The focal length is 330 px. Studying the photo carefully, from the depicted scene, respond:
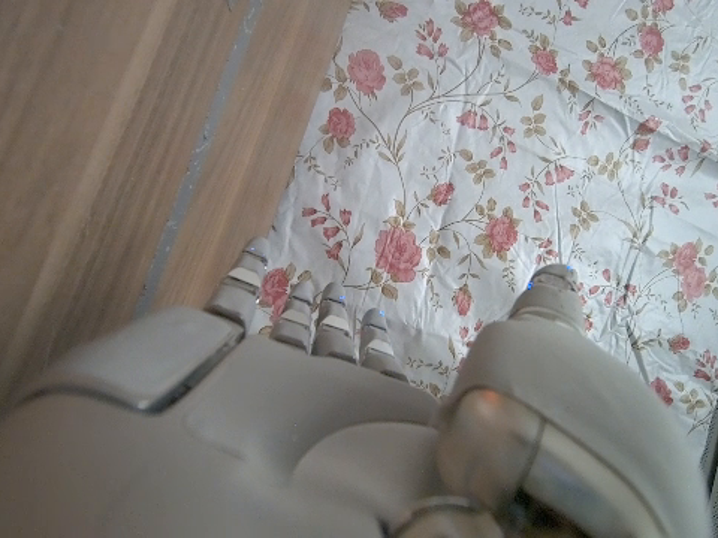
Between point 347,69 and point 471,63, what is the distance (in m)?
0.21

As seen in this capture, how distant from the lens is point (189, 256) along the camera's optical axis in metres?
0.28

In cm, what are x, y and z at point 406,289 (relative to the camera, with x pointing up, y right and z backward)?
(-3.1, 7.8, -53.6)

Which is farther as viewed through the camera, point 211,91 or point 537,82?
point 537,82

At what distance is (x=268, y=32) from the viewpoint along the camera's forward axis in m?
0.29

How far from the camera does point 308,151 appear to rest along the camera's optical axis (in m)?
0.54

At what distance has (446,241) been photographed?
55.1 cm

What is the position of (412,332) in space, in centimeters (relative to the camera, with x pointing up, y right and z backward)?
(-9.6, 8.7, -53.4)

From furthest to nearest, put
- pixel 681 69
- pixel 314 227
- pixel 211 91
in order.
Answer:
pixel 681 69 > pixel 314 227 > pixel 211 91

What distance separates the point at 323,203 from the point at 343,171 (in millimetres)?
58

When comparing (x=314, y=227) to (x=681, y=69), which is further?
(x=681, y=69)

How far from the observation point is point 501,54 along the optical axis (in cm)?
56.0

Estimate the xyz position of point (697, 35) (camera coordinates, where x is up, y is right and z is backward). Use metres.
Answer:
(0.395, 0.620, -0.590)

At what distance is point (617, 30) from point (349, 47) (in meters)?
0.48

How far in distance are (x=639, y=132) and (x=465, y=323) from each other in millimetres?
455

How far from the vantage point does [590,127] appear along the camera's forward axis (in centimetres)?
57.9

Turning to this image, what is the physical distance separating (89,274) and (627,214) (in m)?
0.74

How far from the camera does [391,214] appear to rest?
543 mm

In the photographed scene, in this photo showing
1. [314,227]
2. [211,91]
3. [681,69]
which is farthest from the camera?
[681,69]

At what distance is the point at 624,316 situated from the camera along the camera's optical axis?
56.9 centimetres

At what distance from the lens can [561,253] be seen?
55.9 cm

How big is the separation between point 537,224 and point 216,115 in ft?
1.70

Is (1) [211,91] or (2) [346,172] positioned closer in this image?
(1) [211,91]
